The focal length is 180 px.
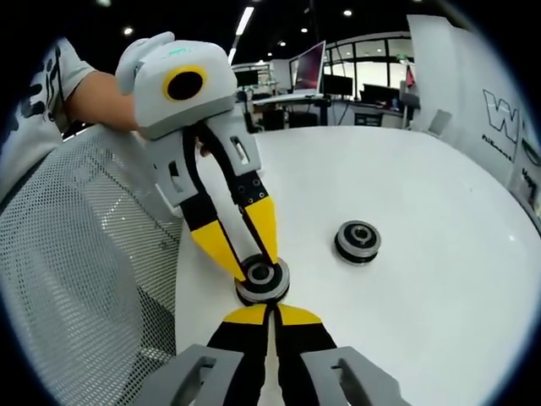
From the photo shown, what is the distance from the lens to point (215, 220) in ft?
0.37

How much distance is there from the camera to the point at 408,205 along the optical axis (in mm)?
196

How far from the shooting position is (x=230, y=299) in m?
0.13

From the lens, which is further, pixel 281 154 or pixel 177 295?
pixel 281 154

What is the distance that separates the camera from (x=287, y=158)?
32.7cm

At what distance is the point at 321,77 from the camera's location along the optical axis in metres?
0.49

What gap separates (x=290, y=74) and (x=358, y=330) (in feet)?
17.28

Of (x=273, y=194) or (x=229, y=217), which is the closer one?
(x=229, y=217)

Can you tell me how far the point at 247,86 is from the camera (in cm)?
273.4

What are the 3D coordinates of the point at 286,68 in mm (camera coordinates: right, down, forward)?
(404, -3931, 3530)

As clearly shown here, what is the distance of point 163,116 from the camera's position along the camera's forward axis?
0.256 ft

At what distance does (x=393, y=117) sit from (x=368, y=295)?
2.32 m

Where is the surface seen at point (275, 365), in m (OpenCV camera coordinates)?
(0.003, 0.100, 0.089)

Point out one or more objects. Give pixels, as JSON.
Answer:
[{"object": "black rubber ring", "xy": [263, 289]}]

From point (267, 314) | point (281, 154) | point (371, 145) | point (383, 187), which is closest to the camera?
point (267, 314)

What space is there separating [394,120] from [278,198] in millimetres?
2269

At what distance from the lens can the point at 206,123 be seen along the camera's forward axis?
4.23 inches

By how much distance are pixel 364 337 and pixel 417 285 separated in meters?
0.07
